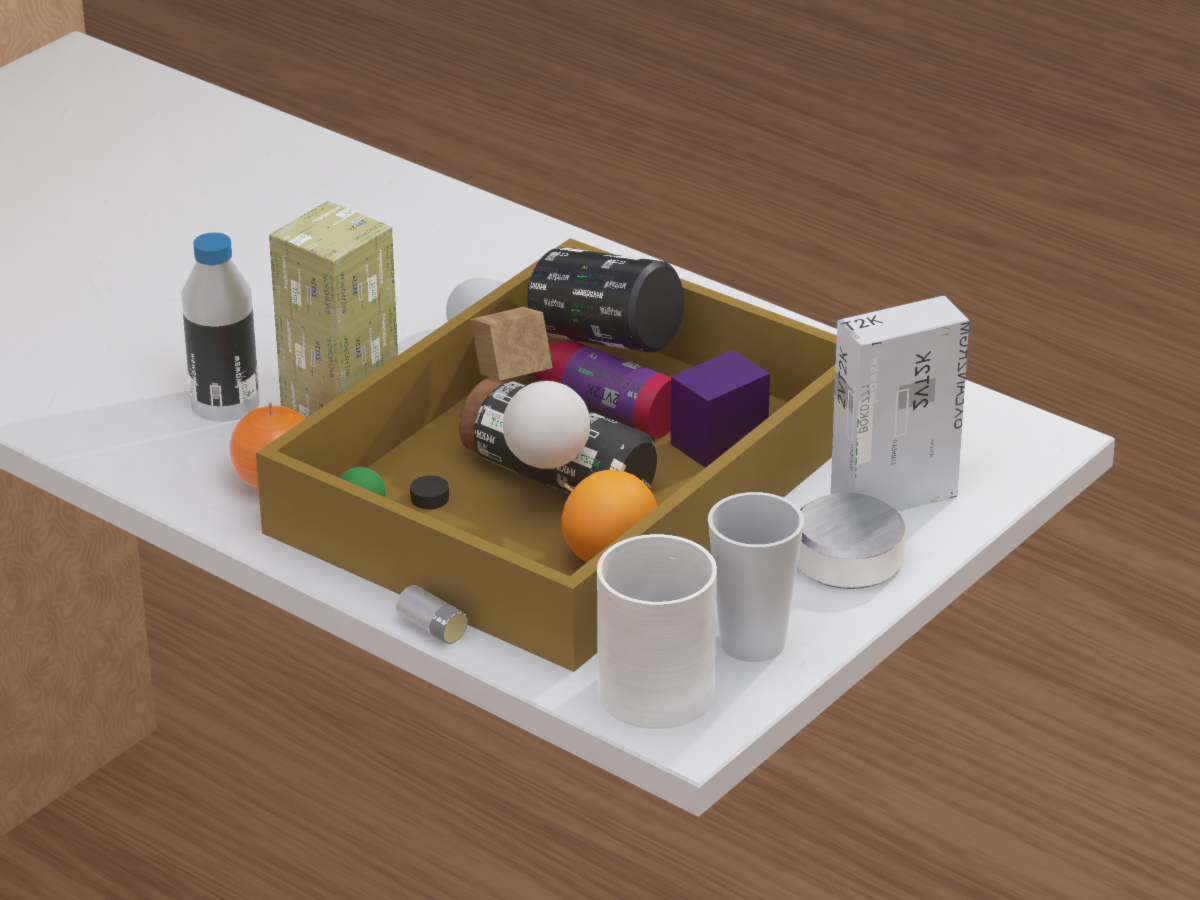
The can at column 851, row 541 is at a depth of 2.5 m.
Of the two, point column 486, row 592 and point column 569, row 210, the farther is point column 569, row 210.
Between point column 791, row 304 and the box at column 331, row 303, the one that lies farther from the camera is point column 791, row 304.
